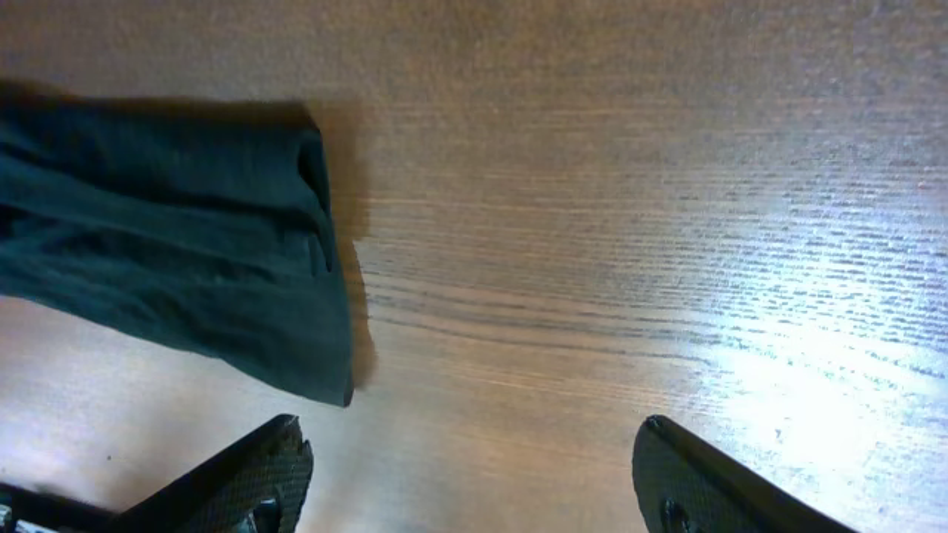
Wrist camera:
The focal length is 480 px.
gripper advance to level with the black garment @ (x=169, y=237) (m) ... 0.14
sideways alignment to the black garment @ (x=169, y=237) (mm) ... 145 to the left
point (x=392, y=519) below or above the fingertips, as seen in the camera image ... below
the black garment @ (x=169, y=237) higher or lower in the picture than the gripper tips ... higher
